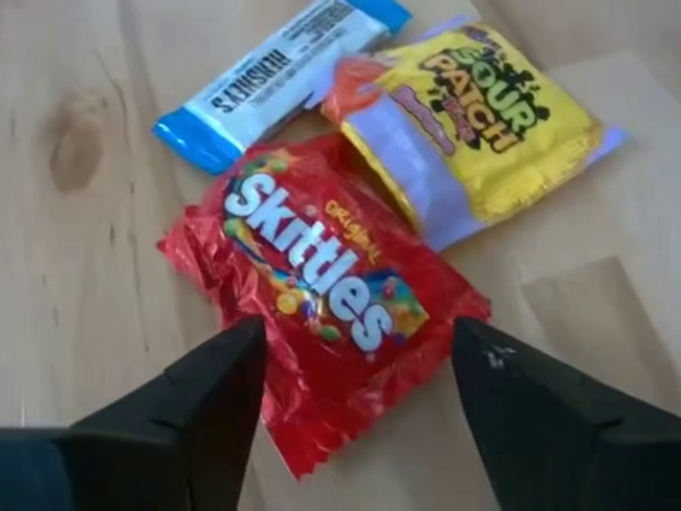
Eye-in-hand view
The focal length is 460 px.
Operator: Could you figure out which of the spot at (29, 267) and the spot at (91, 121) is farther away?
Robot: spot at (91, 121)
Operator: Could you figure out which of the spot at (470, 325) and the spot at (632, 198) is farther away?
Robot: spot at (632, 198)
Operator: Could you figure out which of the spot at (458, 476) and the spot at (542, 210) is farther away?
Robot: spot at (542, 210)
